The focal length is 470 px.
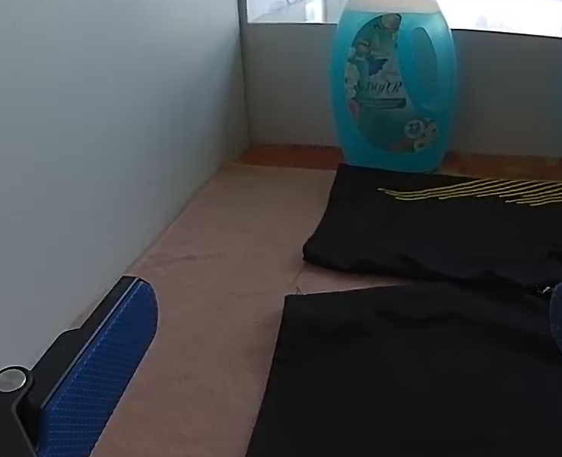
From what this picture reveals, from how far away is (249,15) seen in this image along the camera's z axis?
25.27 inches

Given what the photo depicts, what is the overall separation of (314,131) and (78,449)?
0.662 metres

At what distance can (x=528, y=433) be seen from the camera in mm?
261

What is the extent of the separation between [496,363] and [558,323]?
0.252 meters

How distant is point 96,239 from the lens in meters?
0.433

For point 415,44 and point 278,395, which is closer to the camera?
point 278,395

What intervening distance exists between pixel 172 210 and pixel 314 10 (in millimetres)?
413

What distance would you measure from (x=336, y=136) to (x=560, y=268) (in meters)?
0.359

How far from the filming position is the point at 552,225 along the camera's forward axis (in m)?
0.451

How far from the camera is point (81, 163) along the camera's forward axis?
15.68 inches

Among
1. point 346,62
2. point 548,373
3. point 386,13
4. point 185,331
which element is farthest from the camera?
point 346,62

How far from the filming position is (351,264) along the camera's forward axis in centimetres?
43.3

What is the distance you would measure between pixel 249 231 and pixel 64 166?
217mm

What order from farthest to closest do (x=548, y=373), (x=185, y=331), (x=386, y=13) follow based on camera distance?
(x=386, y=13) > (x=185, y=331) > (x=548, y=373)

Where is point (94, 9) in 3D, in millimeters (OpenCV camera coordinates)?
(-175, -186, 366)

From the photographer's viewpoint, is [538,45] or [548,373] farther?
[538,45]

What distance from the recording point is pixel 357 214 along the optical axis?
1.671 ft

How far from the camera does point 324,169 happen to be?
645mm

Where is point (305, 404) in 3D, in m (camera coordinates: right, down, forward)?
(0.014, 0.125, 0.316)

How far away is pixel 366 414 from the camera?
0.302 m

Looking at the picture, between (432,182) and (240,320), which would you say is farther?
(432,182)

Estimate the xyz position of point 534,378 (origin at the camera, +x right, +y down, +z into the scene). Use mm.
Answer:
(178, 118, 296)

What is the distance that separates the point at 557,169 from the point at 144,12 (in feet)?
1.863
